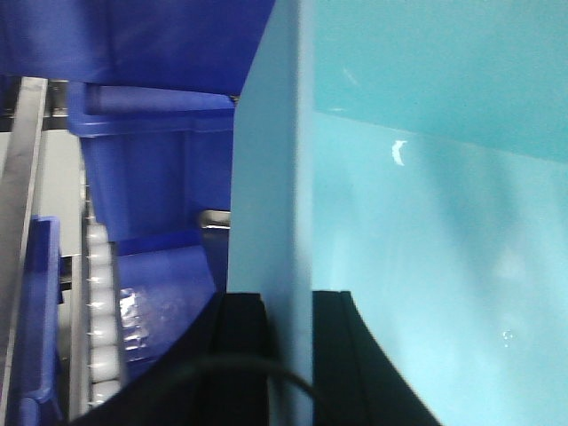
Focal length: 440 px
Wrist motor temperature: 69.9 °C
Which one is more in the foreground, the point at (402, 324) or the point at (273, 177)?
The point at (273, 177).

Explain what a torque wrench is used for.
A torque wrench tightens bolts or nuts to a specific torque.

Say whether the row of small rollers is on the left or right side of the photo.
The row of small rollers is on the left side.

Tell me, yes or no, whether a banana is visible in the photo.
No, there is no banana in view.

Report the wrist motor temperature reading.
69.9 °C

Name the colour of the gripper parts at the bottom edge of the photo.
Black

